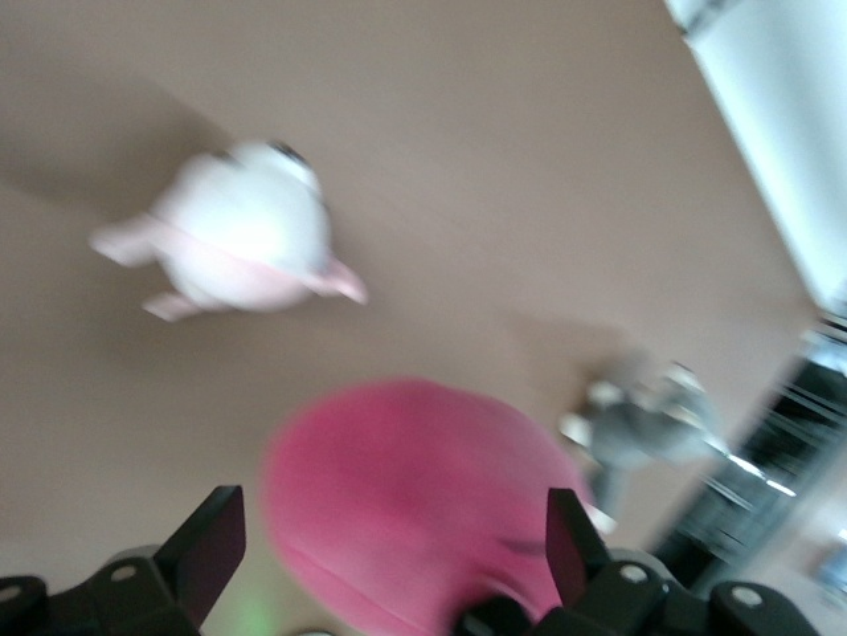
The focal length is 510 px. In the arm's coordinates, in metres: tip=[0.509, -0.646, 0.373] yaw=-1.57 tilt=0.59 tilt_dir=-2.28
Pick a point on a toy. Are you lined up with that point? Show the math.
Toy: at (410, 504)
Going straight down, the gripper lands at: (260, 291)
Error right in the picture ≈ 0.014 m
Error up in the picture ≈ -0.018 m
Picture right, in the arm's axes = (cos(yaw), sin(yaw)) = (cos(-1.57), sin(-1.57)) = (0.001, -1.000)
Picture up, in the arm's axes = (-sin(yaw), cos(yaw)) = (1.000, 0.001)
Move = error right × picture right + error up × picture up = 0.014 × (0.001, -1.000) + (-0.018) × (1.000, 0.001) = (-0.018, -0.014) m
New position = tip + move = (0.509, -0.646) + (-0.018, -0.014) = (0.491, -0.660) m
Distance to move = √((-0.018)² + (-0.014)²) = 0.023 m
Lined up (within 0.02 m)? 0.023 ≥ 0.02, so no
